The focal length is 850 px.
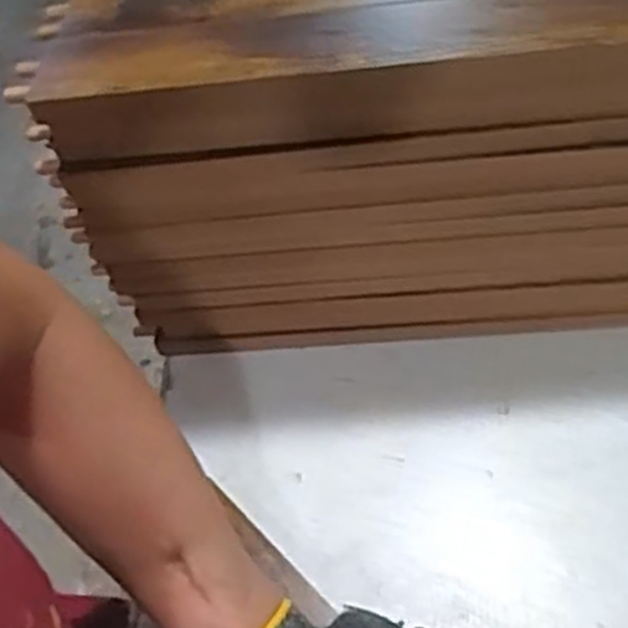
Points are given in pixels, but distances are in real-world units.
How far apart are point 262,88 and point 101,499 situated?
0.670 feet

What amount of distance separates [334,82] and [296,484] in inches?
9.35

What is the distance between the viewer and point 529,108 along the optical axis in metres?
0.413

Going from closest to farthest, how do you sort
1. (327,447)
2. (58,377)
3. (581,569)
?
1. (58,377)
2. (581,569)
3. (327,447)

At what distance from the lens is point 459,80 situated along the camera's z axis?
401 millimetres

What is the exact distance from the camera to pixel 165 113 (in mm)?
433

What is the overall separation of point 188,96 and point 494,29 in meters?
0.155

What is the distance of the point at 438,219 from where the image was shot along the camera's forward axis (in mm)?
476

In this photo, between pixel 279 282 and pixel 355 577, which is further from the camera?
pixel 279 282

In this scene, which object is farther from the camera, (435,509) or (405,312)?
(405,312)

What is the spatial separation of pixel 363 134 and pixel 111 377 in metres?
0.171

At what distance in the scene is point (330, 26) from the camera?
0.431 metres

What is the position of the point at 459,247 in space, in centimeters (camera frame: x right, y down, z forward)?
(8.6, -3.9, 49.2)

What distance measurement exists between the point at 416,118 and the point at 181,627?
0.264 metres

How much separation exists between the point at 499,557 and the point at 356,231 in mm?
197

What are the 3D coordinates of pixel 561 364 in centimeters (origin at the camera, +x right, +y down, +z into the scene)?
(15.6, 3.2, 52.4)

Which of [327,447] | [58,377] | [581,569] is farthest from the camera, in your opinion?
[327,447]

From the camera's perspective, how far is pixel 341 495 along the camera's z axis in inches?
19.87

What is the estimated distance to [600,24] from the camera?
1.269 feet

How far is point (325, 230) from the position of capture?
488 mm

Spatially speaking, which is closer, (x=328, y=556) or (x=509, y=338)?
(x=328, y=556)

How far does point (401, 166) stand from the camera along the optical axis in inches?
17.63

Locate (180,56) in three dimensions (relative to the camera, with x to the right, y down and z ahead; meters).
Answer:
(-0.066, -0.130, 0.430)
